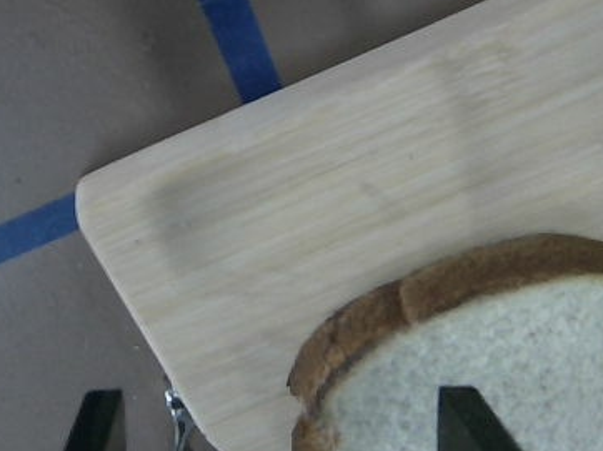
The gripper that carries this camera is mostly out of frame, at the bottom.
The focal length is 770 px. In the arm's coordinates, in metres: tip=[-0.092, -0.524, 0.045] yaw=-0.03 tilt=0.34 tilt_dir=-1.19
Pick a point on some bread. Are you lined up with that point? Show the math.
Bread: pixel (545, 322)
Going straight down, the gripper lands at: (252, 336)
Gap right in the picture ≈ 0.068 m
Gap up in the picture ≈ 0.005 m
Picture right, in the arm's axes = (cos(yaw), sin(yaw)) = (cos(-0.03), sin(-0.03)) = (1.000, -0.030)
Picture up, in the arm's axes = (-sin(yaw), cos(yaw)) = (0.030, 1.000)
Move = gap right * picture right + gap up * picture up = 0.068 * (1.000, -0.030) + 0.005 * (0.030, 1.000) = (0.068, 0.003) m
New position = tip + move = (-0.092, -0.524) + (0.068, 0.003) = (-0.024, -0.521) m
Distance to move = sqrt(0.068^2 + 0.003^2) = 0.068 m
Lined up (within 0.02 m)? 0.068 >= 0.02, so no
